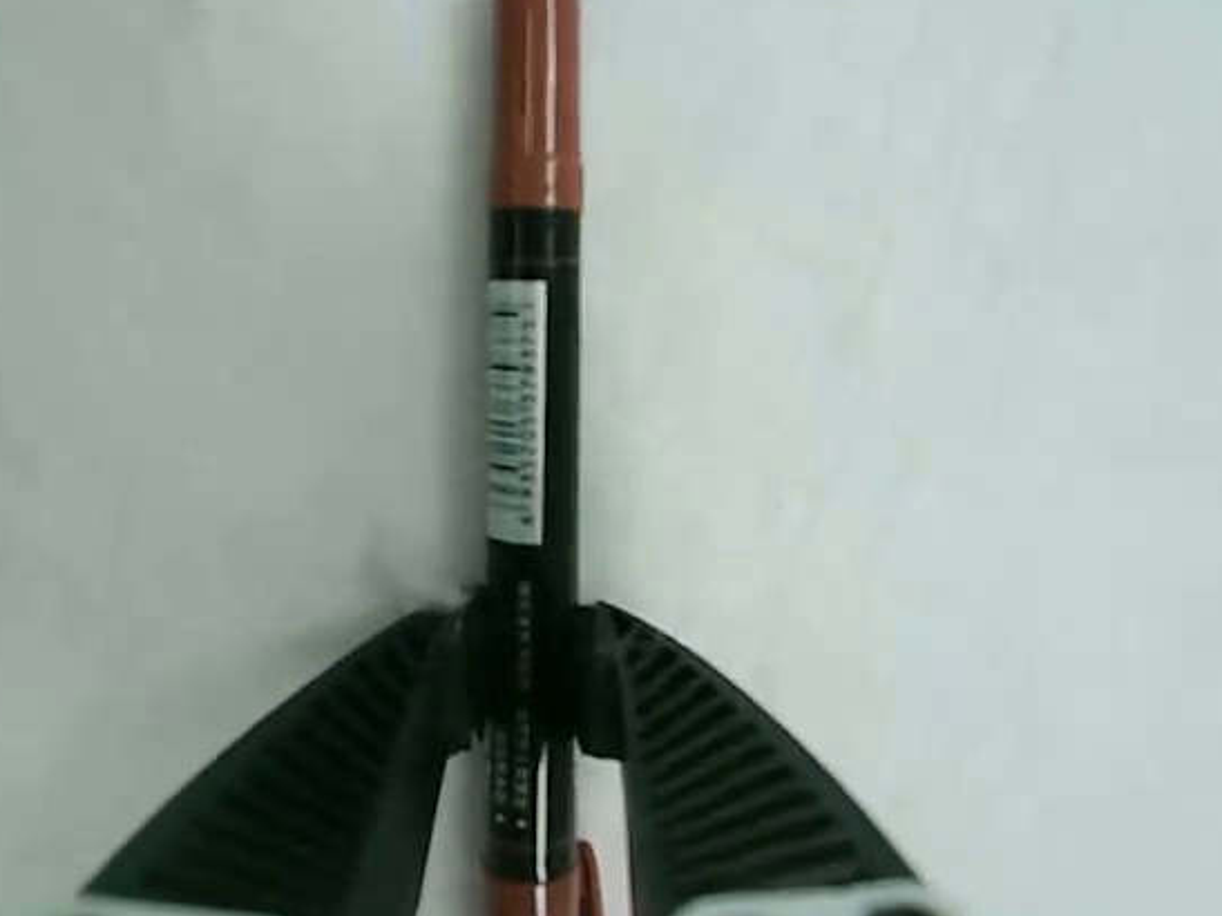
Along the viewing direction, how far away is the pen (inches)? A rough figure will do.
5 inches

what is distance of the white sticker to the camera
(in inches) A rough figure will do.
5 inches

